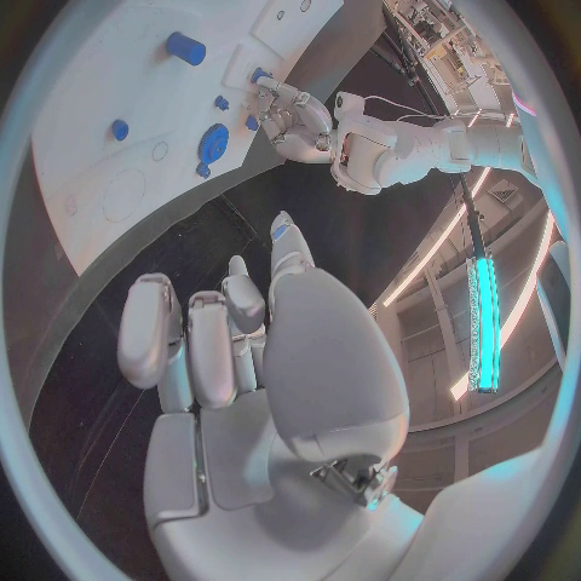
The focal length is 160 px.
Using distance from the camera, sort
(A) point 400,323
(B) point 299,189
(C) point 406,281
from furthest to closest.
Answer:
(A) point 400,323, (C) point 406,281, (B) point 299,189

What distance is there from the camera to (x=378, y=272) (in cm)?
114.4

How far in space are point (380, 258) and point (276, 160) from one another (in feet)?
3.052

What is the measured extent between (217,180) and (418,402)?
3317 mm

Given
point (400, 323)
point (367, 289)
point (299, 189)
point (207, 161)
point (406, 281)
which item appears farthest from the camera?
point (400, 323)

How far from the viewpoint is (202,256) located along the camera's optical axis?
2.726 ft

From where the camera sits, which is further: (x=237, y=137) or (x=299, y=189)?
(x=299, y=189)

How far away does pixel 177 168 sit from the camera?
0.626 feet

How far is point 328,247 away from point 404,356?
8.263ft

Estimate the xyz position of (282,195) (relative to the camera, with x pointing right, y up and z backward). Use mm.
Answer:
(-14, 484, -973)

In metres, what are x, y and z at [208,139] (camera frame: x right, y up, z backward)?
(-0.117, 0.185, -0.194)

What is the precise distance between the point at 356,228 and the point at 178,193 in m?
1.062

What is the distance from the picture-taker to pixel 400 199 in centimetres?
88.9

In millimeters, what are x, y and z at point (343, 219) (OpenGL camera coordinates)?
(389, 379, -1012)

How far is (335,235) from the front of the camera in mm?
1067

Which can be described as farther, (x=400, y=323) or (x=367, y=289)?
(x=400, y=323)

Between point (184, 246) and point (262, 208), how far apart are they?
51.4 cm

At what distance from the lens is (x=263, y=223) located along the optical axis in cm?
104.8

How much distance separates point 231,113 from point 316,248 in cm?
97.2

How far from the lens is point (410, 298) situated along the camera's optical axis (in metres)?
2.387

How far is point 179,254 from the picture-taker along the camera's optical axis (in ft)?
2.528

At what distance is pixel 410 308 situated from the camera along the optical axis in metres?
2.467

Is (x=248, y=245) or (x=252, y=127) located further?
(x=248, y=245)
